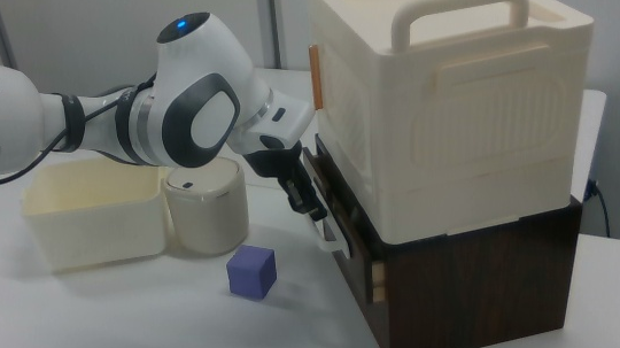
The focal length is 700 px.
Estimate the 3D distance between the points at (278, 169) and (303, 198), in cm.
5.1
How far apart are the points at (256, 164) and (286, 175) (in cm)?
4.2
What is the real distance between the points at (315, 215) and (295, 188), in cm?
8.9
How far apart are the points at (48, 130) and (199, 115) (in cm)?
16.7
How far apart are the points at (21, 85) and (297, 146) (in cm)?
39.1
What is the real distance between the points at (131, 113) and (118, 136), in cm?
3.7
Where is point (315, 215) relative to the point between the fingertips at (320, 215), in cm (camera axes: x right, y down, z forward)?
-1.0, 0.0, -2.1
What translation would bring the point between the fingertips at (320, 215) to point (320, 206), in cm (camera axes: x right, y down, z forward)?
-0.2, -1.3, -2.1
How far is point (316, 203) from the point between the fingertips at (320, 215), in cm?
6.6
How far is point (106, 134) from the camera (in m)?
0.834
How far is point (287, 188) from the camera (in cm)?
92.6
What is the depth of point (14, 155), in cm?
63.3
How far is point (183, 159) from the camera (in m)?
0.782
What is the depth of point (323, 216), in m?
1.005
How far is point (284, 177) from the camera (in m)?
0.919
